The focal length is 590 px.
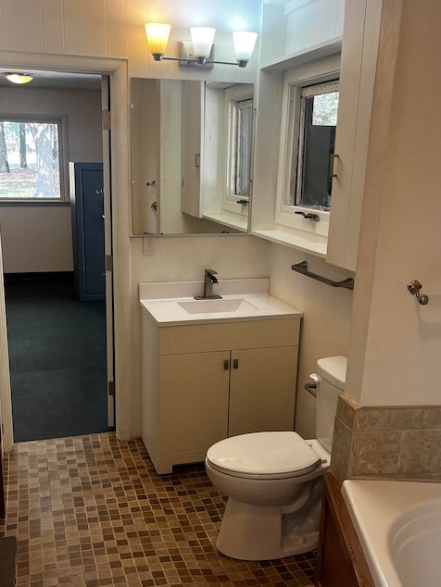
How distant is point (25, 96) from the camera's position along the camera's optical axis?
6609mm

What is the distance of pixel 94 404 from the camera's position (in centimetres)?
383

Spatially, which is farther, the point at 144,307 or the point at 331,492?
the point at 144,307

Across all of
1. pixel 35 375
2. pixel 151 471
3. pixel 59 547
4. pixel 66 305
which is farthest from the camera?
pixel 66 305

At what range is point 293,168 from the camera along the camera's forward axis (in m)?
3.19

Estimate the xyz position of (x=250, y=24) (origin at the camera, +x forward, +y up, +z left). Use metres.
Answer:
(3.18, 1.42, -0.16)

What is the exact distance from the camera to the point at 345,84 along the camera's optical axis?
89.3 inches

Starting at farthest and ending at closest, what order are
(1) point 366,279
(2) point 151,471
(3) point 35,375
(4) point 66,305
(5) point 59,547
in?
1. (4) point 66,305
2. (3) point 35,375
3. (2) point 151,471
4. (5) point 59,547
5. (1) point 366,279

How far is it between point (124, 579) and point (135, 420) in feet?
3.93

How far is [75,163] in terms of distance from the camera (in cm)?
614

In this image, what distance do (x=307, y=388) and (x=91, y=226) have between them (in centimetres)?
399

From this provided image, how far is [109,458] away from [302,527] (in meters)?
1.18

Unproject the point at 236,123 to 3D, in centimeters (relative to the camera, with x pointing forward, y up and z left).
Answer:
(335, 95, -9)

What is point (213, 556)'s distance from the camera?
244 cm

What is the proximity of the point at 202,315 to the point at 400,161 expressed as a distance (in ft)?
4.88

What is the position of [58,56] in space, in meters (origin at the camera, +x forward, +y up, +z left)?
(2.91, 1.16, 0.79)

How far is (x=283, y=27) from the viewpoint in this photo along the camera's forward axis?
312cm

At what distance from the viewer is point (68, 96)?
6.75 meters

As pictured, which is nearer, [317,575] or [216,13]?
[317,575]

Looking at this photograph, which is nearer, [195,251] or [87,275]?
[195,251]

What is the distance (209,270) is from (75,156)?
4205mm

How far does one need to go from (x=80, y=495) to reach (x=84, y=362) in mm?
1788

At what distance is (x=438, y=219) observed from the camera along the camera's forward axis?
1877mm
